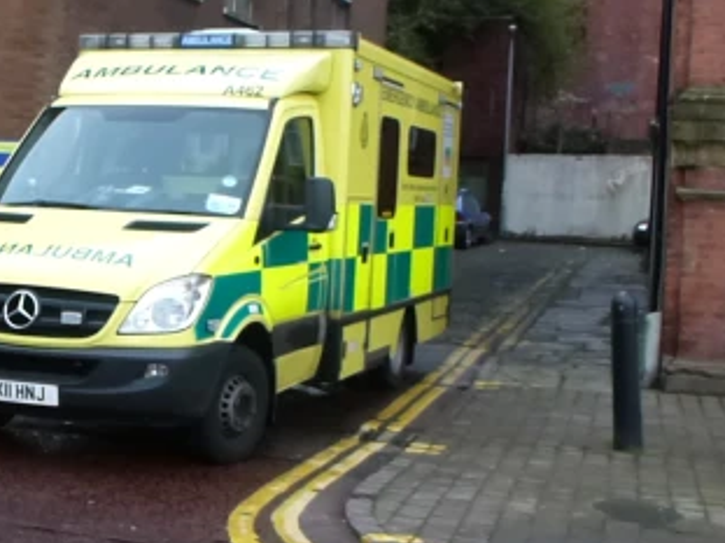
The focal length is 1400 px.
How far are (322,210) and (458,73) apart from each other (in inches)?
1543

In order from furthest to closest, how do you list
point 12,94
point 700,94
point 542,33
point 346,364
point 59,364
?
1. point 542,33
2. point 12,94
3. point 700,94
4. point 346,364
5. point 59,364

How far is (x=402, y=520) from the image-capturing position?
7302 mm

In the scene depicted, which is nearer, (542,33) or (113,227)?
(113,227)

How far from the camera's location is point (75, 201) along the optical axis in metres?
8.62

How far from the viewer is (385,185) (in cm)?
1073

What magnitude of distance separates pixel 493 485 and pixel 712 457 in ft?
6.03

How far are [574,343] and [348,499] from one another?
8582mm

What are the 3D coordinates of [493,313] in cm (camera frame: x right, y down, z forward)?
(173, 57, 1936)

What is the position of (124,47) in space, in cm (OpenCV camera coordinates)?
(-165, -156, 967)

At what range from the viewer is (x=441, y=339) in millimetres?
15895

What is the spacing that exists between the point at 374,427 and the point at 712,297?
343cm

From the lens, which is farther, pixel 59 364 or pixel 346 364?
pixel 346 364

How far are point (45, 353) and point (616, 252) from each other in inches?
1310

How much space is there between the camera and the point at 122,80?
9.28m

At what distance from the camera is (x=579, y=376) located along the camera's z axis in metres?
13.2

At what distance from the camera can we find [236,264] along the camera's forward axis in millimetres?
8031

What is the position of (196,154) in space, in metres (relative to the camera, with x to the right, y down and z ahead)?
(-1.03, -0.73, 8.74)

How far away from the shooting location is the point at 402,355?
39.8ft

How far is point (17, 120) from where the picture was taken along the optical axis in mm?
16116

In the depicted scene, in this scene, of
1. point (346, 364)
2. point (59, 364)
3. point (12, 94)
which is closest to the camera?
point (59, 364)

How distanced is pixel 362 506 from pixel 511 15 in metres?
39.3

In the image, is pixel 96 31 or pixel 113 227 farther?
pixel 96 31
